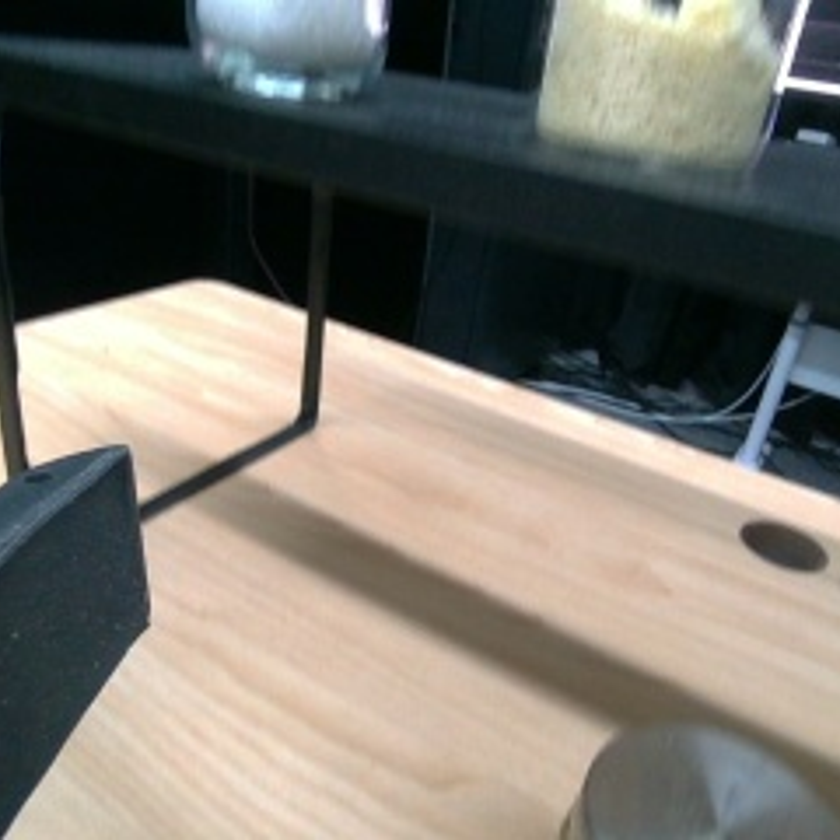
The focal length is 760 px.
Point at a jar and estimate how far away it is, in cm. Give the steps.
Location: (285, 47)
Edge pixels: (201, 50), (383, 50)
Size in pixels = 383 - 201 = 182 px
True size ≈ 5.3 cm
Distance = focal length * true size / size in pixels = 760 * 5.3 / 182 = 22.1 cm
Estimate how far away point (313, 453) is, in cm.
46.3
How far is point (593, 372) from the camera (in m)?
2.236
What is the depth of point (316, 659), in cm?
31.6
